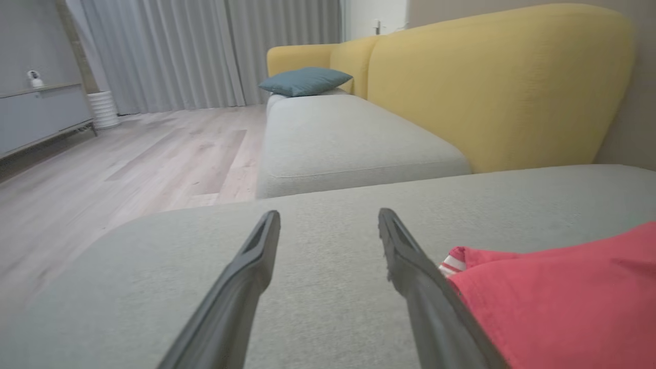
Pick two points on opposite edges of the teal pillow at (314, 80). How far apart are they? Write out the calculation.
Actual size ≈ 65.3 cm
Edges: (258, 85), (351, 78)
Apparent size = √((351 - 258)² + (85 - 78)²) = 93 px
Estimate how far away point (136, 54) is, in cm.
298.8
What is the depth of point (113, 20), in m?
2.785
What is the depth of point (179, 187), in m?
1.296
